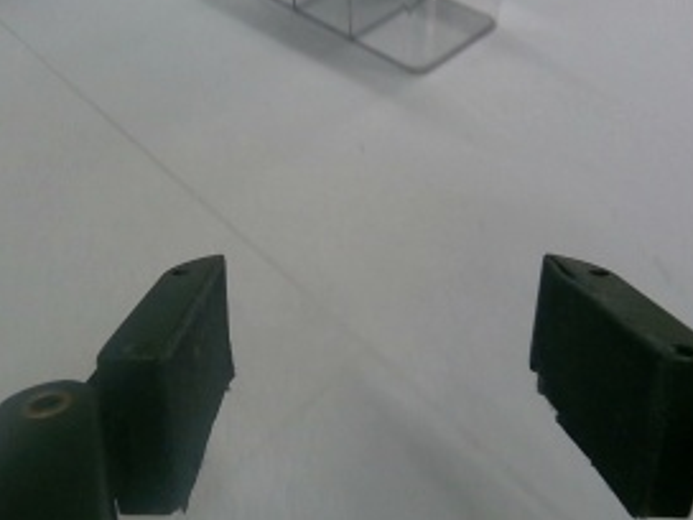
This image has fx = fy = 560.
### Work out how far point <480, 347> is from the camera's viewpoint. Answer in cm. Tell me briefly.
The depth at point <480, 347> is 16.7 cm.

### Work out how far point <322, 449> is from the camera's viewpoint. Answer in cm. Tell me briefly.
The depth at point <322, 449> is 15.1 cm.

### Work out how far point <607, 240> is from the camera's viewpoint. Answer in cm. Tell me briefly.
The depth at point <607, 240> is 18.9 cm.

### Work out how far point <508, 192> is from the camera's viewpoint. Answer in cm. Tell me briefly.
The depth at point <508, 192> is 20.3 cm.

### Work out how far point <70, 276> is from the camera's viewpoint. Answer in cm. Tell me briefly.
The depth at point <70, 276> is 19.0 cm.

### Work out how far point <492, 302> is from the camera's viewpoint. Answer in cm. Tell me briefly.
The depth at point <492, 302> is 17.6 cm.

